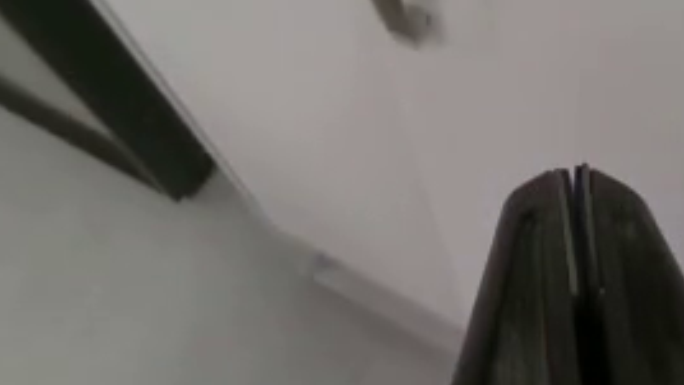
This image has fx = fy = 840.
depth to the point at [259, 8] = 50.4 centimeters.
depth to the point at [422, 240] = 68.9 centimeters.
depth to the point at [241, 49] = 57.0 centimeters.
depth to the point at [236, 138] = 73.7 centimeters.
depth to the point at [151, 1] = 58.9 centimeters.
